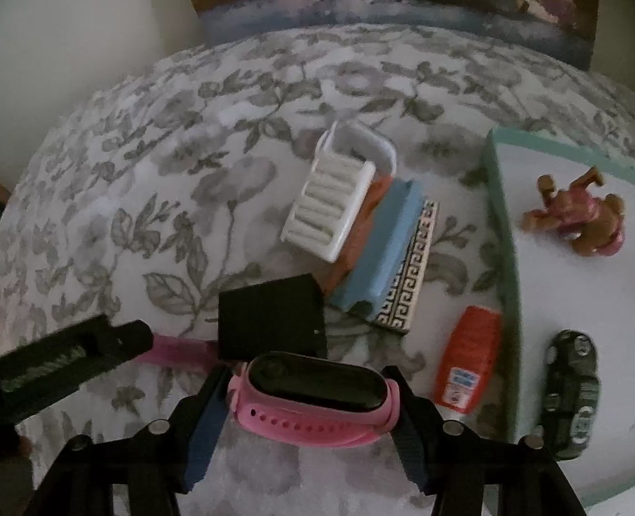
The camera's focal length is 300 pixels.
I'd like the distance from the camera to the spot at (542, 250). Answer in cm. Answer: 14.7 cm
From where the camera sits, does the flowery tabletop at (182, 222) lie nearer than the pink watch at (314, 402)? (Y/N) Answer: N
Range to the spot at (179, 148) in cm? Answer: 23.8 cm
Depth of the spot at (261, 51) from the viewer in cm? Answer: 30.3 cm
how far the spot at (350, 366) from the pink watch at (314, 402)
Answer in cm. Answer: 1.7 cm
Which has the larger depth value, the spot at (350, 366) or the spot at (433, 459)? Answer: the spot at (350, 366)
For the log: distance between the flowery tabletop at (182, 222) and the spot at (542, 250) in cm? Answer: 25.0 cm
